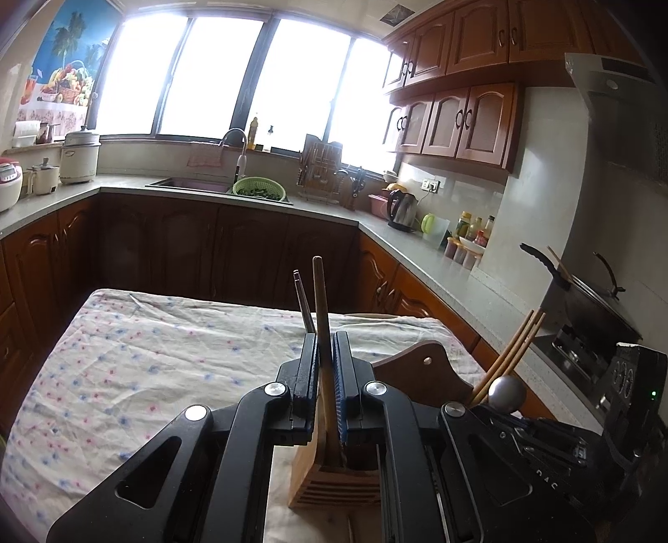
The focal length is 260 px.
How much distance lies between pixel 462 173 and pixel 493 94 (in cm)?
58.6

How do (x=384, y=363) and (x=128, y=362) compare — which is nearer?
(x=384, y=363)

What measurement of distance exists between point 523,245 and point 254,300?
128.3 cm

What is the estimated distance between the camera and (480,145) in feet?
2.81

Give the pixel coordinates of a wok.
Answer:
(593,309)

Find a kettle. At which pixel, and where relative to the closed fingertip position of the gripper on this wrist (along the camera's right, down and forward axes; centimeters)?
[401, 211], offset (46.1, -40.0, 128.6)

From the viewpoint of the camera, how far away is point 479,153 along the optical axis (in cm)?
85.3

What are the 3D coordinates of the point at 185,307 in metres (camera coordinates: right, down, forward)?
(-0.239, 0.059, 0.409)

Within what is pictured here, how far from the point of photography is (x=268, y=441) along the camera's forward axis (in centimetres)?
6.6

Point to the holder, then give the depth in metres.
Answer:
(334, 480), 0.133 metres

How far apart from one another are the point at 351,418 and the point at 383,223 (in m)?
1.50

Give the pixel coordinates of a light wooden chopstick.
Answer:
(321,292)

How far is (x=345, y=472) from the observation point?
0.425ft

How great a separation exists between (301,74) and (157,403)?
2119 mm

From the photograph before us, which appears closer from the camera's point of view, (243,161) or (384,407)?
(384,407)

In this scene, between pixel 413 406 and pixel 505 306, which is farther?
pixel 505 306

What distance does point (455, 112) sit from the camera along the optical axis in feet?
3.22

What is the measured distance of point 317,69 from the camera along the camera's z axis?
1.54 m

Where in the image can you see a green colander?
(259, 192)

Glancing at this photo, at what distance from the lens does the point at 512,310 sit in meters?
0.68

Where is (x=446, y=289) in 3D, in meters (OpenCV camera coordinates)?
(0.365, 0.045, 0.691)

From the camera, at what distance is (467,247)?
1.00m
